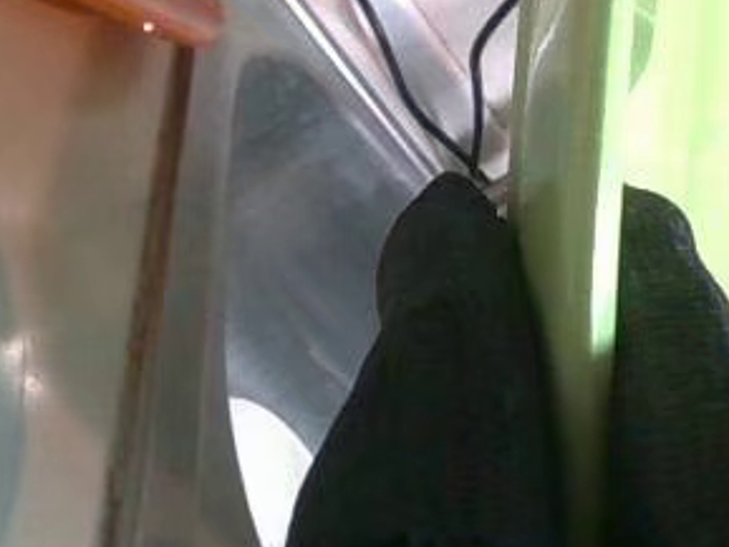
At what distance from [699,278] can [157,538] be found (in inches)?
6.29

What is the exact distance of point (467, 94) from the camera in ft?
2.05

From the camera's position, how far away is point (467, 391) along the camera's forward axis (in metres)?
0.06

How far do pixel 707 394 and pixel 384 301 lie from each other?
25mm

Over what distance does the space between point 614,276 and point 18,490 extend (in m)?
0.14

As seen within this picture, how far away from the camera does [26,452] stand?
0.620ft

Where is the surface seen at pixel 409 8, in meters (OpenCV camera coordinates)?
(0.027, -0.157, 0.595)

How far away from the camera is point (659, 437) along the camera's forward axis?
0.205ft

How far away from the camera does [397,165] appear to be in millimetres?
550

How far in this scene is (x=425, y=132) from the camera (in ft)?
2.04

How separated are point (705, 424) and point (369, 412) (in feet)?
0.07

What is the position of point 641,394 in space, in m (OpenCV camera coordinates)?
(0.018, 0.008, 0.065)

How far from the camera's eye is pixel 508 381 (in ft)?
0.21

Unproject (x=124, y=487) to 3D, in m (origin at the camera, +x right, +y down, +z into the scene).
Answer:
(-0.046, 0.041, 0.208)

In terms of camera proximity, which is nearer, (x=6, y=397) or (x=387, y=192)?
(x=6, y=397)

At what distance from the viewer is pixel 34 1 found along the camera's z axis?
10.65 inches

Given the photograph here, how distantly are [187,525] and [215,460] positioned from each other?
0.97 inches

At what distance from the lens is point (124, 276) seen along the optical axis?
0.25 m

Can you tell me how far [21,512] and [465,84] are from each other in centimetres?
48.4
